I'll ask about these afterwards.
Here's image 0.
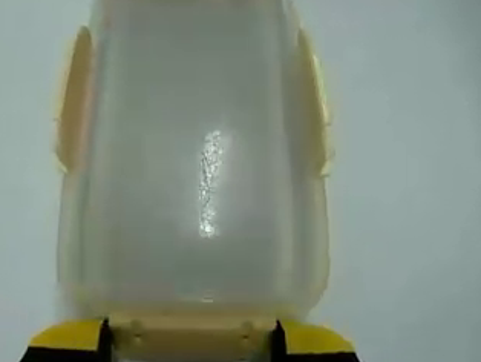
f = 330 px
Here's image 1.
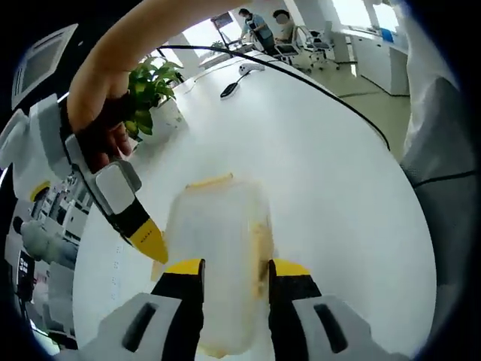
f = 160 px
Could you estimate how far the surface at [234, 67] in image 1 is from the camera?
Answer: 83.1 cm
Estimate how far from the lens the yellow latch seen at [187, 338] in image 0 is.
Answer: 10.5 cm
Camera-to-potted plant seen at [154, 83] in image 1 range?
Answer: 35.1 cm
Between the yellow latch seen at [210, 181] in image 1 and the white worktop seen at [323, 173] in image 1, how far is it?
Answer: 18.9 cm
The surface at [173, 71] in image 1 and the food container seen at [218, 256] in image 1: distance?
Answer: 57.6 cm
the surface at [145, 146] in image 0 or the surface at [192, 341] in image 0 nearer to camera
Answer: the surface at [192, 341] in image 0
